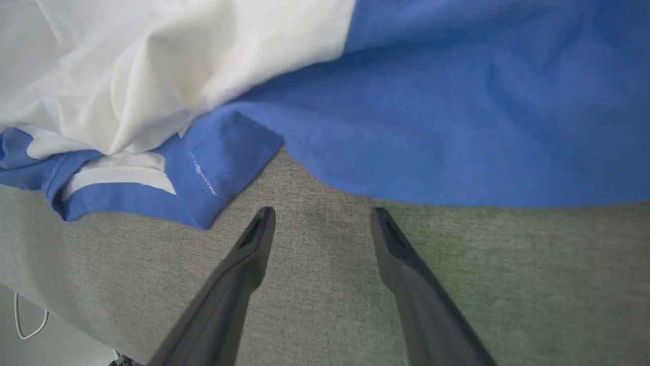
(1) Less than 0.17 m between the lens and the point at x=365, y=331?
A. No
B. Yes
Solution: B
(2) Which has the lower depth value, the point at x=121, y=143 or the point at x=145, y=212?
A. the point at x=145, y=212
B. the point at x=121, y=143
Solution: B
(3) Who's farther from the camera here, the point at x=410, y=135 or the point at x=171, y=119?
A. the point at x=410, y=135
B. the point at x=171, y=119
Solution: B
